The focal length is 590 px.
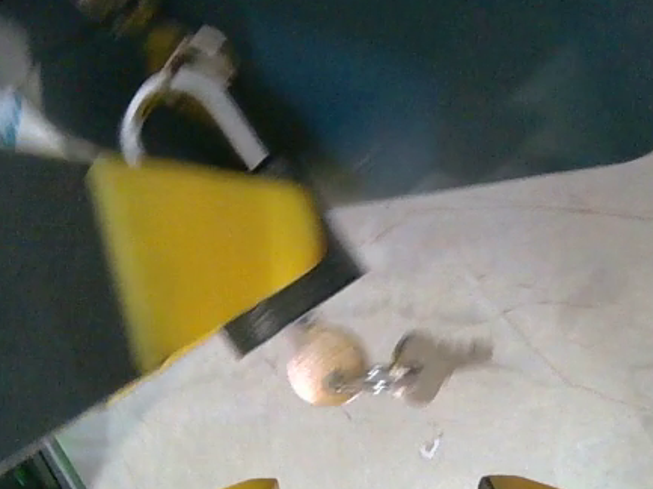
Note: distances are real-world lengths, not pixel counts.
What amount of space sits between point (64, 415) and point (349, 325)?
144 mm

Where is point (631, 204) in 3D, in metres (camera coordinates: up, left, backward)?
(0.011, -0.085, -0.161)

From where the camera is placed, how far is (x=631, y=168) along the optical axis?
16.2 cm

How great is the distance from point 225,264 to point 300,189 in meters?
0.021

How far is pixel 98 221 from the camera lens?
0.308ft

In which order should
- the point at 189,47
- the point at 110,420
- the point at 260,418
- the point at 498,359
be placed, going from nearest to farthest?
the point at 189,47
the point at 498,359
the point at 260,418
the point at 110,420

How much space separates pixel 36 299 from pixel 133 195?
0.074 ft

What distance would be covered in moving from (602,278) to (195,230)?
0.391 ft

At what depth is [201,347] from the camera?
0.992 feet

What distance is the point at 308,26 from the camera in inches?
4.17

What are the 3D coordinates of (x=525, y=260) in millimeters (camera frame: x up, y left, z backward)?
(-5, -62, -181)

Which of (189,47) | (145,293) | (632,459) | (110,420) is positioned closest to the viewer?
(145,293)

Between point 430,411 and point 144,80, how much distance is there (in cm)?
13.5

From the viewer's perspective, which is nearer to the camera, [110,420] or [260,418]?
[260,418]

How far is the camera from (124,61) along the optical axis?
13.4 cm

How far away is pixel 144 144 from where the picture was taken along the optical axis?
12.9 cm

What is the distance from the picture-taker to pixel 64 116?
16.1cm

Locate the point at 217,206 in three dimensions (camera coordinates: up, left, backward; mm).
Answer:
(6, 18, -102)

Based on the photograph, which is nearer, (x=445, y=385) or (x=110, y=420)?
(x=445, y=385)

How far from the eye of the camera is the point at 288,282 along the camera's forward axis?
0.108 metres

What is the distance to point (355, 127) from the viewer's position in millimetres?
118

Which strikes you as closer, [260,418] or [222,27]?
[222,27]
